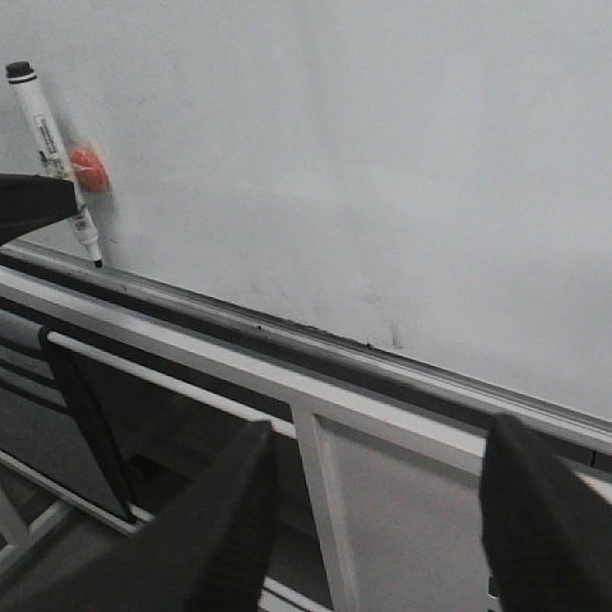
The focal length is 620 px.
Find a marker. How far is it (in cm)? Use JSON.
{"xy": [21, 75], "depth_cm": 35.0}
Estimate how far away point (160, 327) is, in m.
0.48
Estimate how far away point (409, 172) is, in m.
0.28
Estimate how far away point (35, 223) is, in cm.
35.1
